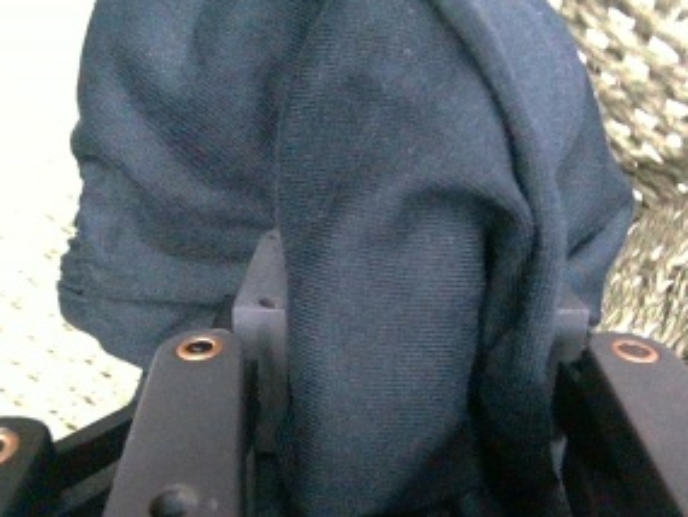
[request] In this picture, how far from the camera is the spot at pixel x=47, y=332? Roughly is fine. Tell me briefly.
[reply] Looks like 224mm.
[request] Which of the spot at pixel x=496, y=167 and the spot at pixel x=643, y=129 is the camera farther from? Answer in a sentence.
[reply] The farther one is the spot at pixel x=643, y=129.
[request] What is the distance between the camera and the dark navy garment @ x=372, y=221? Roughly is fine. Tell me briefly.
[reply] 75mm or so.
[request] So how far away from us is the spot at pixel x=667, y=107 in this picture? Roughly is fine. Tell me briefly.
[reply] Maybe 137mm.
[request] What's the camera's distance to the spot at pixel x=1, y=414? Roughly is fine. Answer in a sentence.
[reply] The spot at pixel x=1, y=414 sits about 224mm away.
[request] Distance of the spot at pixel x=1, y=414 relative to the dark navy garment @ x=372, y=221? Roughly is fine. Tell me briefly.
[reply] Close to 224mm.
